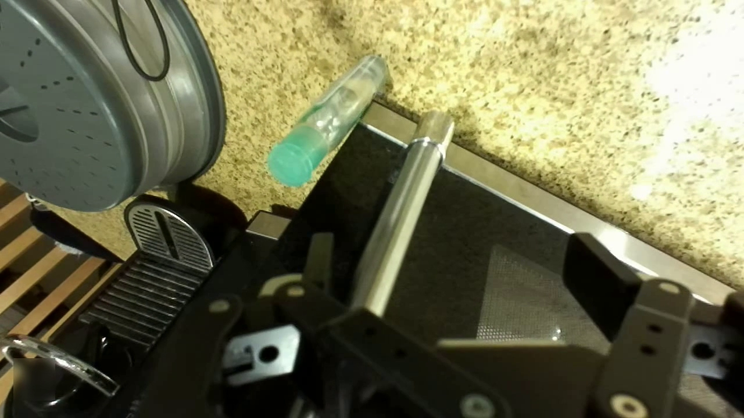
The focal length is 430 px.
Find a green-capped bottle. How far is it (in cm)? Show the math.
Position in the image: (331, 121)
Opposite edges: (313, 104), (346, 135)
Apparent span = √((346 - 313)² + (135 - 104)²) = 45 px
Real span ≈ 2.4 cm
Depth = focal length · real span / apparent span = 430 · 2.4 / 45 = 22.9 cm
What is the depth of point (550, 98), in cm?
26.2
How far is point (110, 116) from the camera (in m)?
0.281
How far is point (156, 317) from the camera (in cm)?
39.1
